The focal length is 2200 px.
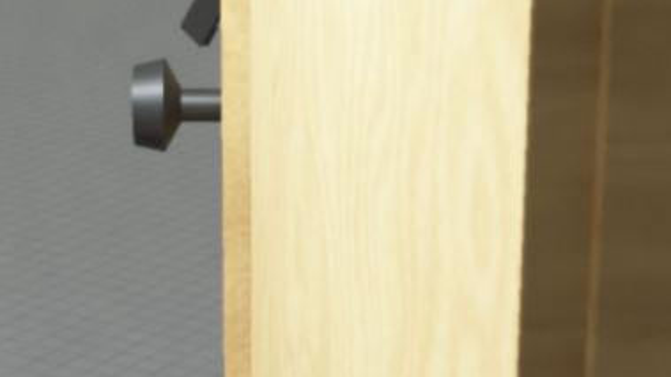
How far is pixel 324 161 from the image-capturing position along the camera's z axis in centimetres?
38.3

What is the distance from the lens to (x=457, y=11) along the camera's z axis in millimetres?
250

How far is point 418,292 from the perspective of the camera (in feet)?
0.93

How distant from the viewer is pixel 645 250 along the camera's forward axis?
0.708ft

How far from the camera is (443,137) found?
261mm

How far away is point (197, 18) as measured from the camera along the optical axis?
1313mm

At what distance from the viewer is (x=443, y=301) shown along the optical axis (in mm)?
264

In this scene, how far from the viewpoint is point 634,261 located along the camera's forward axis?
0.709ft
